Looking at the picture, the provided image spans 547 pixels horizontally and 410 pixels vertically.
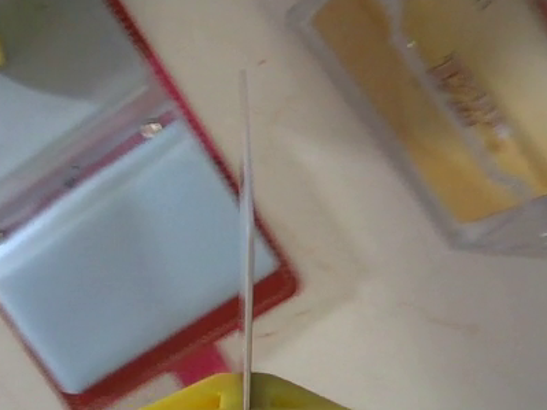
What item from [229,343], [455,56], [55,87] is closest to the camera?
[455,56]

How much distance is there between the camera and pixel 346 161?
0.194 meters

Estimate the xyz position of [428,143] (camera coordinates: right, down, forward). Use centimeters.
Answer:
(5.0, -2.0, 17.9)

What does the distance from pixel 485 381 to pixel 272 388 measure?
5.94 inches

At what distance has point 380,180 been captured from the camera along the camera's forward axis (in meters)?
0.195

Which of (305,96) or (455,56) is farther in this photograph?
(305,96)

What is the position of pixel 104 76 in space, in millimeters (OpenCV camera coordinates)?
(-59, -45, 184)

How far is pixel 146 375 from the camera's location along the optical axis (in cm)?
20.0

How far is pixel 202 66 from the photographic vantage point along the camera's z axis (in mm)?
189

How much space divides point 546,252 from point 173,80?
0.147 metres

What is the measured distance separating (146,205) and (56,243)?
0.117ft

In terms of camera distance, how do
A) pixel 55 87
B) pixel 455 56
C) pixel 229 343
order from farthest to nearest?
pixel 229 343
pixel 55 87
pixel 455 56

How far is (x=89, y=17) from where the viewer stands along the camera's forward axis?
18.3 cm

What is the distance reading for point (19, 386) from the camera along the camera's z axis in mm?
208

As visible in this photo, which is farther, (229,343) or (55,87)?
(229,343)

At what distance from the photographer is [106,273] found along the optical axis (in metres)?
0.190

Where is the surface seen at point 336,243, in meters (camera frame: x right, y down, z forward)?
(0.023, 0.014, 0.198)

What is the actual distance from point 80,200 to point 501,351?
0.164 meters

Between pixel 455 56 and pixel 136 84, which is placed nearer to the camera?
pixel 455 56

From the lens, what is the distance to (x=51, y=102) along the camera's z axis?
18.3 centimetres

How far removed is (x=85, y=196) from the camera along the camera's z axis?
7.35 inches

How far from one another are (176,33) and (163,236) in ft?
0.234

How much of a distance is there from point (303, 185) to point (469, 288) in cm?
7.2
